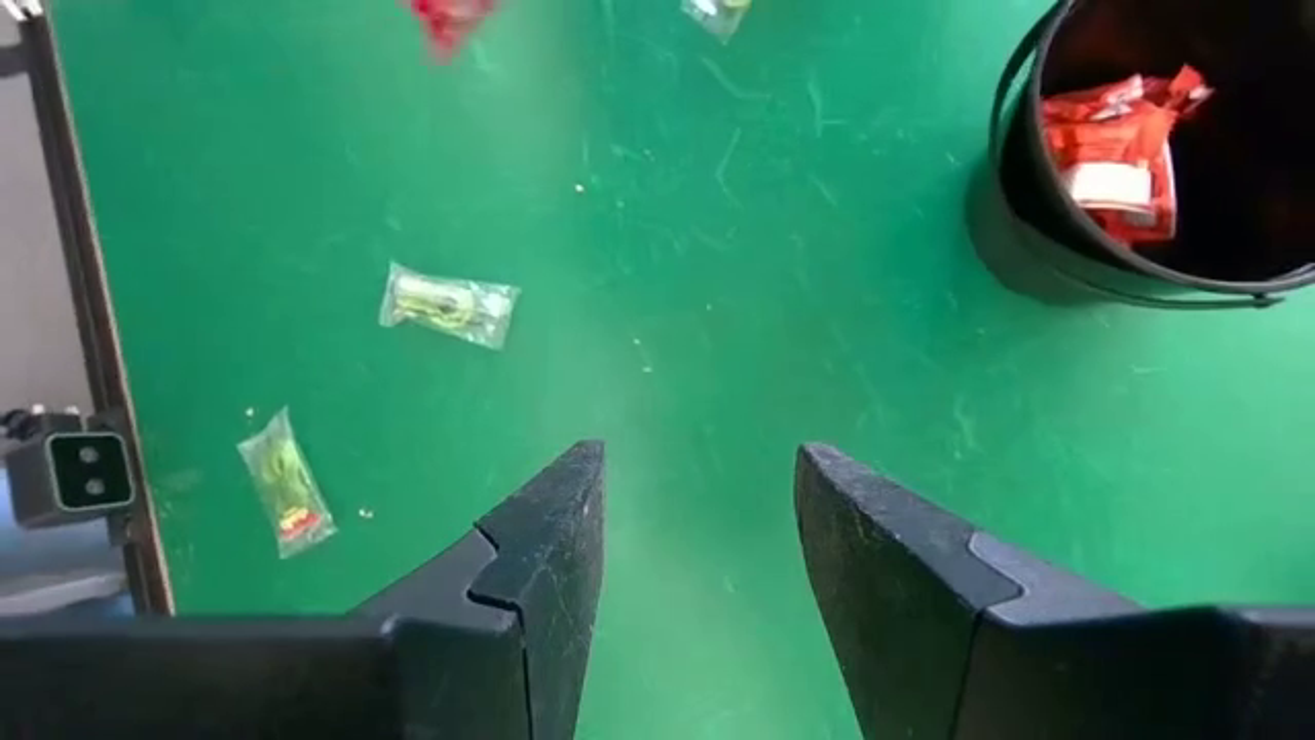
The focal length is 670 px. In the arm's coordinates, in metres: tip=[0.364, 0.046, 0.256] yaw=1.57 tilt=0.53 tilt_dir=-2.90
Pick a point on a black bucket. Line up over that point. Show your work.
Black bucket: pixel (1240, 253)
Going straight down, the gripper lands at: (738, 472)
Error right in the image: about 0.232 m
Error up in the image: about 0.100 m
Image right, in the arm's axes = (cos(yaw), sin(yaw)) = (cos(1.57), sin(1.57)) = (0.001, 1.000)
Image up, in the arm's axes = (-sin(yaw), cos(yaw)) = (-1.000, 0.001)
Move = error right * image right + error up * image up = 0.232 * (0.001, 1.000) + 0.100 * (-1.000, 0.001) = (-0.100, 0.232) m
Goal = tip + move = (0.364, 0.046) + (-0.100, 0.232) = (0.264, 0.278) m
Distance to move = sqrt((-0.100)^2 + 0.232^2) = 0.253 m
Lined up already (within 0.02 m)? 0.253 >= 0.02, so no
